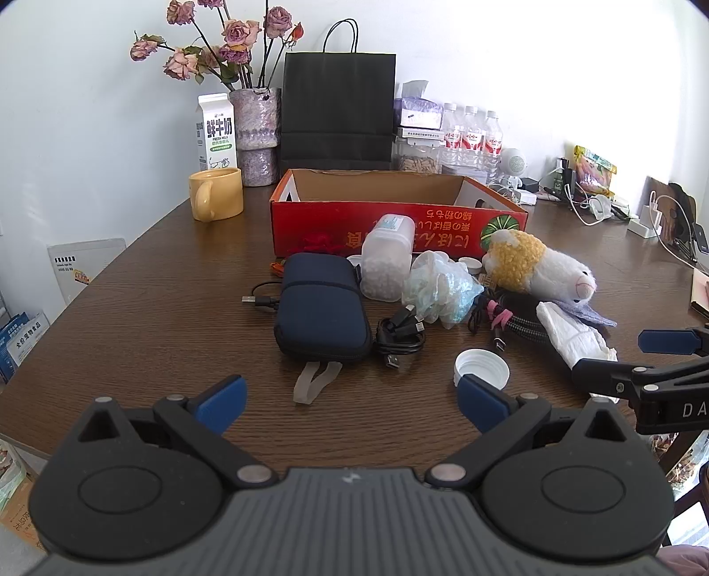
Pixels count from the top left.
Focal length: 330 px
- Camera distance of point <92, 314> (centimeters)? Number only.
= 27.5
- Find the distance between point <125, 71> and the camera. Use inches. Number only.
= 23.7
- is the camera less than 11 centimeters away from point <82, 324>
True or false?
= false
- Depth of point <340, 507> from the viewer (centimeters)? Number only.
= 4.9
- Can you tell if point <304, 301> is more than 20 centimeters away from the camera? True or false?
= true
